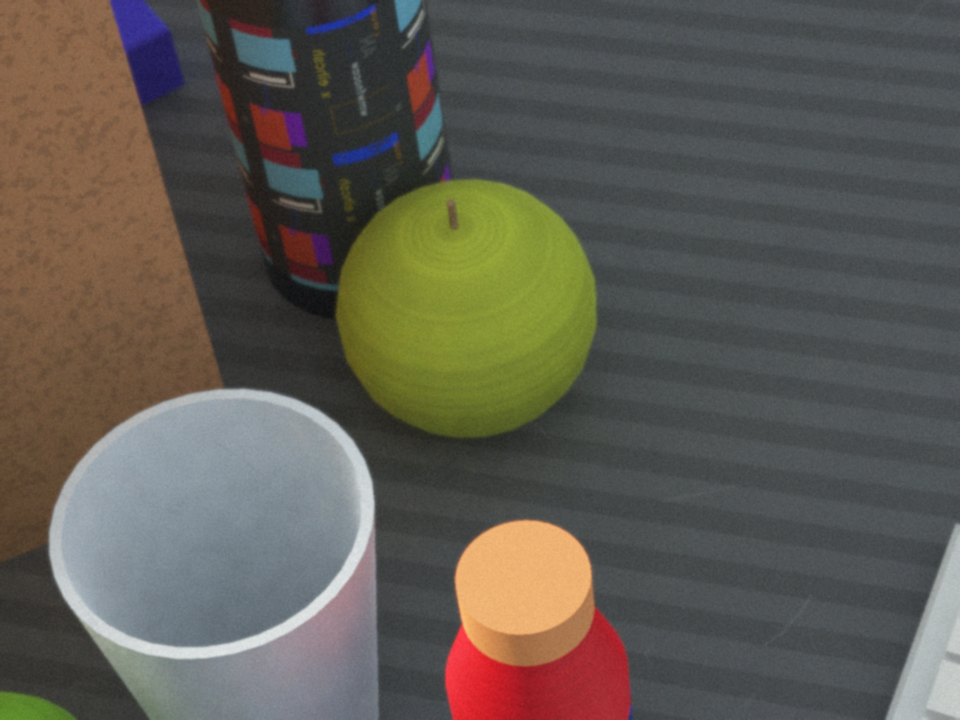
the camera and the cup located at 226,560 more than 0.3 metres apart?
yes
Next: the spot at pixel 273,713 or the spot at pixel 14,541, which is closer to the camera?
the spot at pixel 273,713
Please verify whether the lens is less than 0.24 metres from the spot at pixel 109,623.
no
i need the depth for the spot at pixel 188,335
0.630 metres
